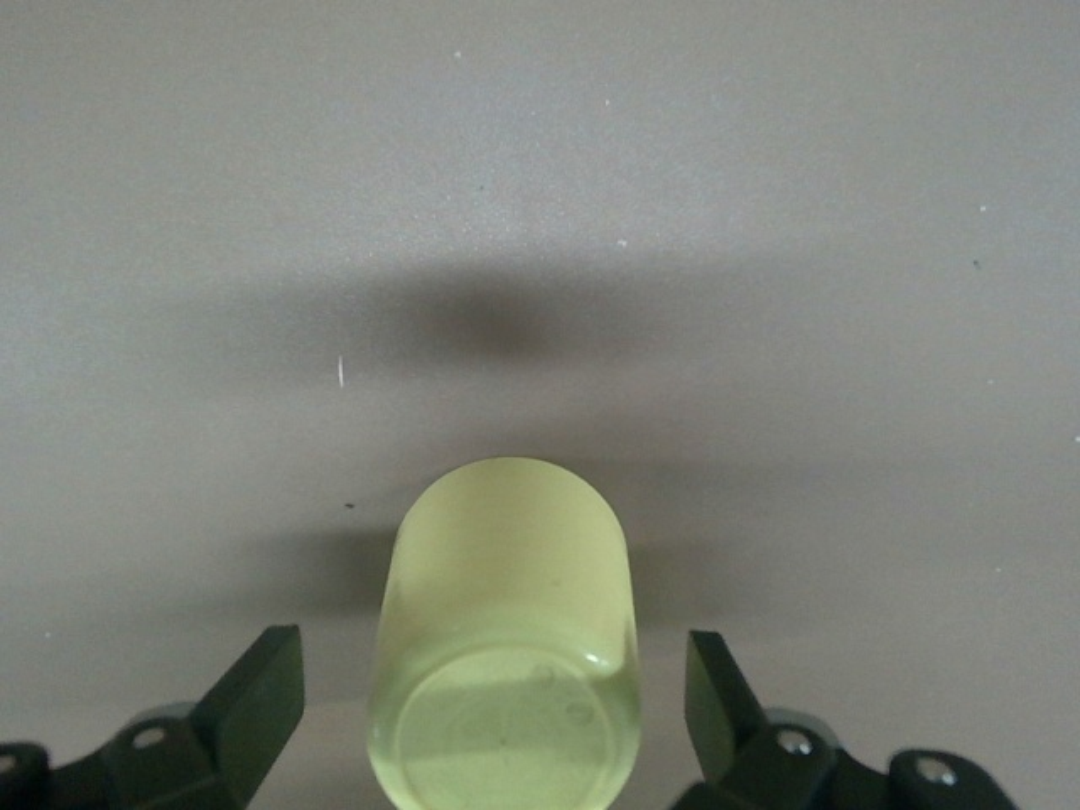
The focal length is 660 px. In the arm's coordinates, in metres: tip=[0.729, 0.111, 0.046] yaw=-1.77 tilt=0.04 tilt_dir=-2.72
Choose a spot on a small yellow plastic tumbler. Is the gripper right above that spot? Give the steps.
Small yellow plastic tumbler: at (507, 650)
Going straight down, the gripper lands at: (501, 645)
Error right in the image ~ 0.002 m
Error up in the image ~ 0.019 m
Image right, in the arm's axes = (cos(yaw), sin(yaw)) = (cos(-1.77), sin(-1.77)) = (-0.198, -0.980)
Image up, in the arm's axes = (-sin(yaw), cos(yaw)) = (0.980, -0.198)
Move = error right * image right + error up * image up = 0.002 * (-0.198, -0.980) + 0.019 * (0.980, -0.198) = (0.018, -0.006) m
Goal = tip + move = (0.729, 0.111) + (0.018, -0.006) = (0.747, 0.105) m
Length of the move = sqrt(0.018**2 + (-0.006)**2) = 0.019 m
Lined up (within 0.02 m)? 0.019 < 0.02, so yes
